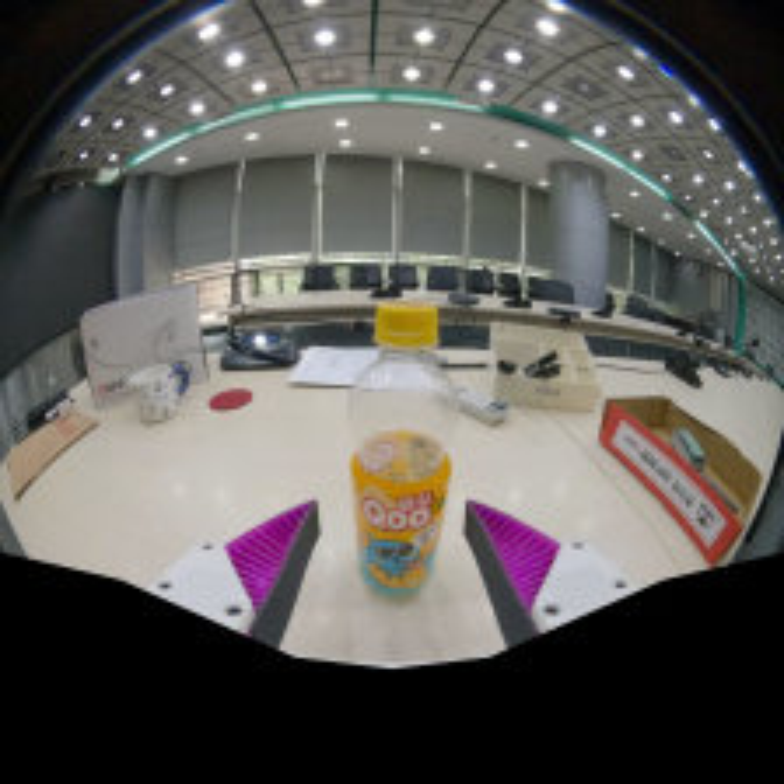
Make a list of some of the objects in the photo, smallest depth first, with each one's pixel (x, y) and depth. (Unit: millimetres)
1. orange juice bottle: [404, 411], 142 mm
2. white patterned mug: [159, 390], 411 mm
3. beige storage box: [579, 386], 490 mm
4. red round coaster: [229, 400], 516 mm
5. white paper sheet: [323, 365], 662 mm
6. black office chair: [554, 292], 3085 mm
7. black office chair: [638, 309], 3099 mm
8. black office chair: [362, 278], 4576 mm
9. black office chair: [316, 278], 4590 mm
10. black office chair: [400, 274], 4964 mm
11. black office chair: [439, 278], 4965 mm
12. black office chair: [481, 281], 5133 mm
13. black office chair: [509, 285], 5683 mm

